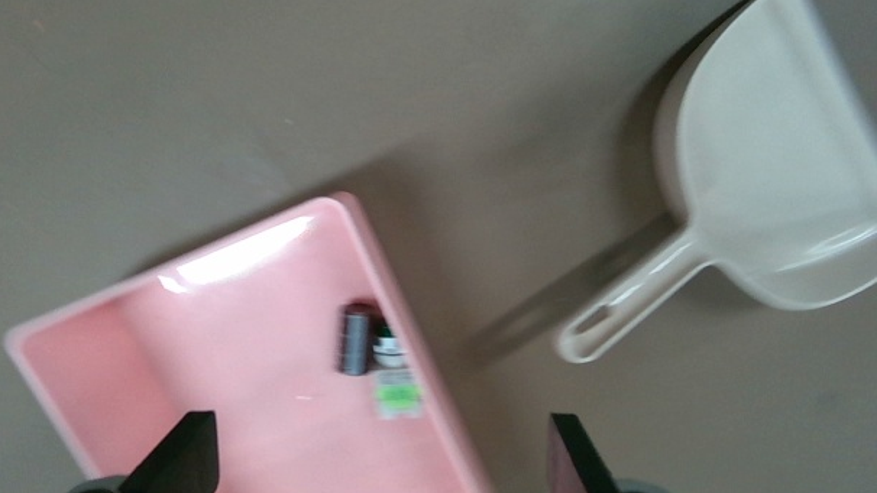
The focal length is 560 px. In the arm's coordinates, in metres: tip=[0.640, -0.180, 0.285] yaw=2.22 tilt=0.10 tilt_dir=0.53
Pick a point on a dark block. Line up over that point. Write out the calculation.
Dark block: pixel (353, 340)
Going straight down, the gripper lands at: (409, 244)
Error right in the picture ~ -0.044 m
Error up in the picture ~ -0.067 m
Picture right, in the arm's axes = (cos(yaw), sin(yaw)) = (cos(2.22), sin(2.22)) = (-0.605, 0.797)
Picture up, in the arm's axes = (-sin(yaw), cos(yaw)) = (-0.797, -0.605)
Move = error right * picture right + error up * picture up = -0.044 * (-0.605, 0.797) + (-0.067) * (-0.797, -0.605) = (0.080, 0.005) m
Goal = tip + move = (0.640, -0.180) + (0.080, 0.005) = (0.720, -0.175) m
Distance to move = sqrt(0.080**2 + 0.005**2) = 0.080 m
Already lined up (within 0.02 m)? 0.080 >= 0.02, so no
